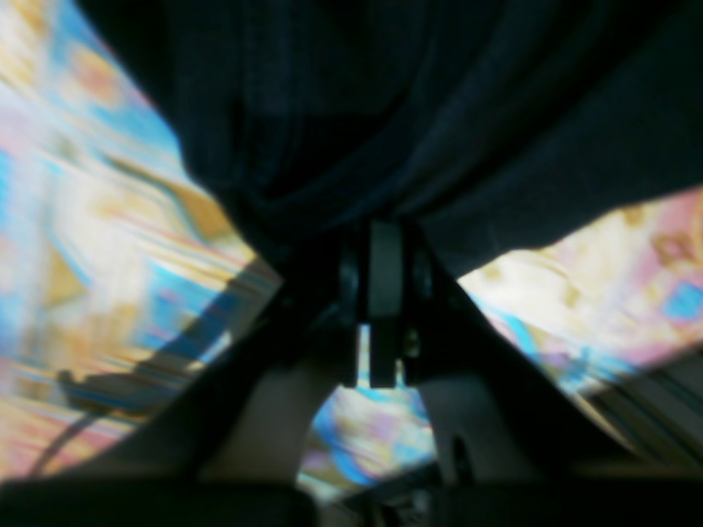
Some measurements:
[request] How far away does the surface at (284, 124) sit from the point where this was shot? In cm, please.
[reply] That's 10.7 centimeters.
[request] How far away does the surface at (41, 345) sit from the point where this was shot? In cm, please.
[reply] That's 12.5 centimeters.
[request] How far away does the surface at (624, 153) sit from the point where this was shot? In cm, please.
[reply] That's 11.8 centimeters.
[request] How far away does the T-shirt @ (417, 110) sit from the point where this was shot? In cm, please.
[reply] That's 10.9 centimeters.
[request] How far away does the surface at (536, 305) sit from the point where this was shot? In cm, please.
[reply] That's 13.4 centimeters.
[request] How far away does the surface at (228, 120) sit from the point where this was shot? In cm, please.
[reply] That's 10.5 centimeters.
